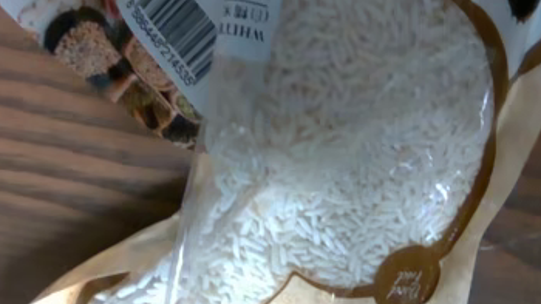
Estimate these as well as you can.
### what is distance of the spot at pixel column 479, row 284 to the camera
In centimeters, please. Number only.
15.9

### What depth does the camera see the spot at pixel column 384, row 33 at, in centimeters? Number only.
12.1

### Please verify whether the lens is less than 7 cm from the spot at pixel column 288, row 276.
no

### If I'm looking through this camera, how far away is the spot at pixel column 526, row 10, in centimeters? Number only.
12.8

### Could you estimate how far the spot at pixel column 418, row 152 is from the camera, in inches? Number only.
5.3

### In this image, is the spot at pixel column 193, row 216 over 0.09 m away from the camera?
yes

